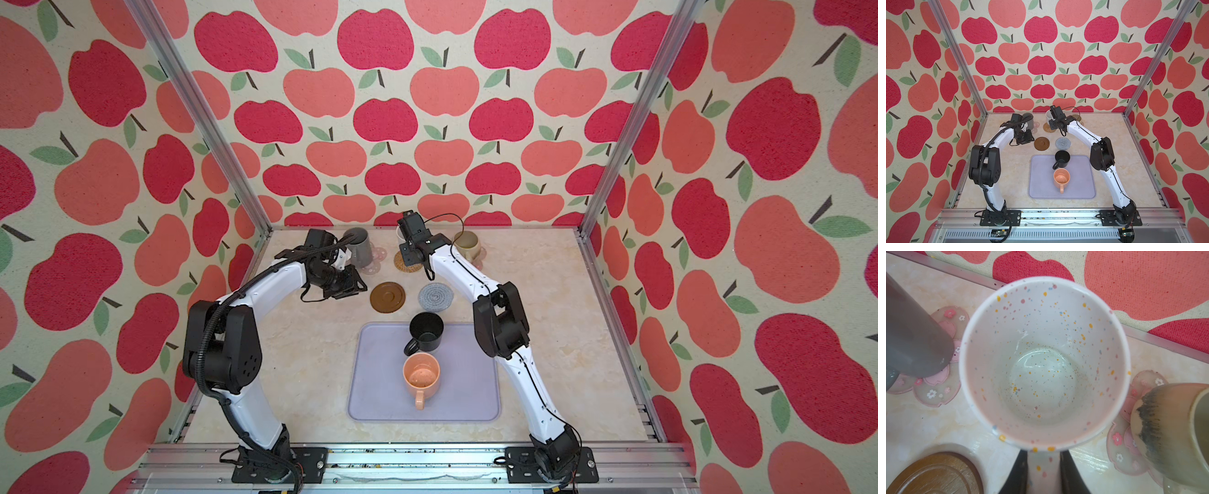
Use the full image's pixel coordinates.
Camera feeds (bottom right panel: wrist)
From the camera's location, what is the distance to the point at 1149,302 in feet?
0.756

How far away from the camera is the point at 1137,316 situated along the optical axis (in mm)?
260

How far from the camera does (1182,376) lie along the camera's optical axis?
24.0cm

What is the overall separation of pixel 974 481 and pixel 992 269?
0.327 metres

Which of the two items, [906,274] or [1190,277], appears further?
[906,274]

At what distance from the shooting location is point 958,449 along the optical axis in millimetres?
176

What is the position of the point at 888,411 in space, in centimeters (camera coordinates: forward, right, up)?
(17.8, -21.4, -4.9)

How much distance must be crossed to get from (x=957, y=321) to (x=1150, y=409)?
0.972 feet

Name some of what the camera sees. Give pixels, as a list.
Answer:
- speckled white cup (1044, 365)

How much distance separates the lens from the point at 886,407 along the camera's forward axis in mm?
179

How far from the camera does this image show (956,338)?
0.692 feet

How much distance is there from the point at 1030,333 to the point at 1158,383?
0.233 metres

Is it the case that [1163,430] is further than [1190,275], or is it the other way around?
[1190,275]

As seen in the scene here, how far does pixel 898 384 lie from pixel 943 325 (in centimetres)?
10.2

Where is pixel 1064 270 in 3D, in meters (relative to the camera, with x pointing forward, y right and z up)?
(0.224, 0.028, 0.160)

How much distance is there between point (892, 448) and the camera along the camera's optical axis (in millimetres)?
168

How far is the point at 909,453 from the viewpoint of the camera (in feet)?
0.555

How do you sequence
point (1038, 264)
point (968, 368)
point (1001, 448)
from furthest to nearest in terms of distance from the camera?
point (1038, 264) → point (1001, 448) → point (968, 368)
